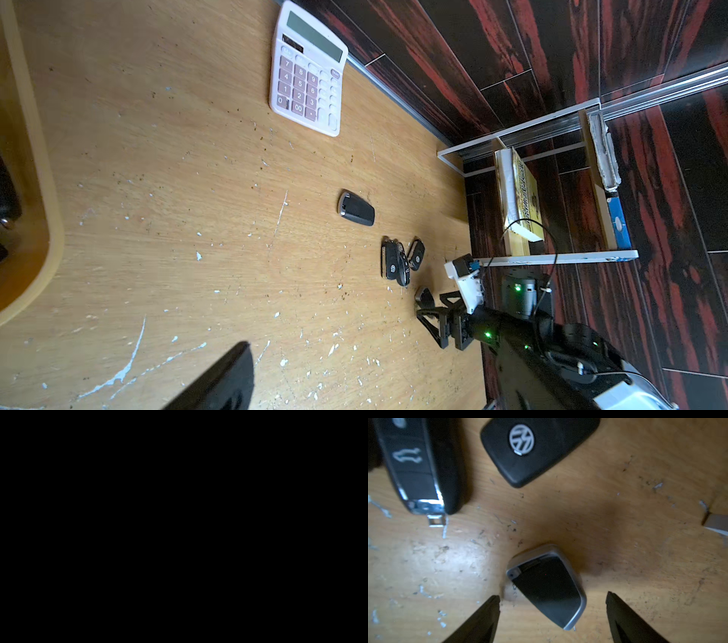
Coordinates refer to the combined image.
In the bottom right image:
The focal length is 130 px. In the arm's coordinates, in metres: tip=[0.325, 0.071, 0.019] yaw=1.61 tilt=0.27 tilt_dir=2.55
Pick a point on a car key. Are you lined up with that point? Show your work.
Car key: at (547, 587)
Where the gripper would land: (550, 600)
Gap right in the image ≈ -0.003 m
Gap up in the image ≈ 0.012 m
Image right, in the arm's axes = (cos(yaw), sin(yaw)) = (cos(1.61), sin(1.61)) = (-0.039, 0.999)
Image up, in the arm's axes = (-sin(yaw), cos(yaw)) = (-0.999, -0.039)
Move = gap right × image right + gap up × image up = -0.003 × (-0.039, 0.999) + 0.012 × (-0.999, -0.039) = (-0.012, -0.003) m
Target = tip + move = (0.325, 0.071) + (-0.012, -0.003) = (0.313, 0.068) m
Length of the move = √((-0.012)² + (-0.003)²) = 0.012 m
Lined up (within 0.02 m)? 0.012 < 0.02, so yes
